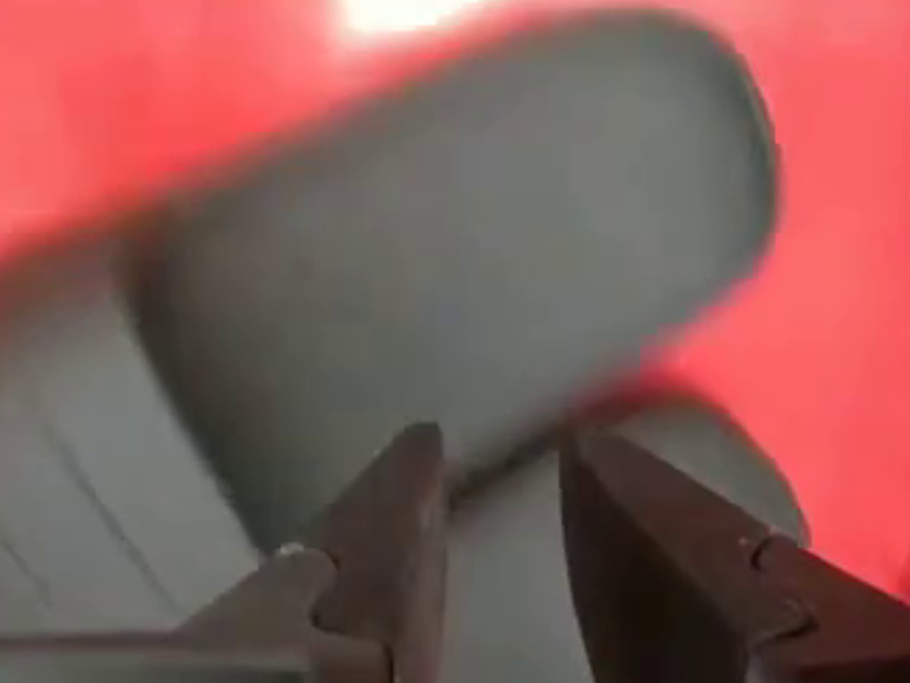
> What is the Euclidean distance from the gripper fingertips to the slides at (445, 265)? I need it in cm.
8.3
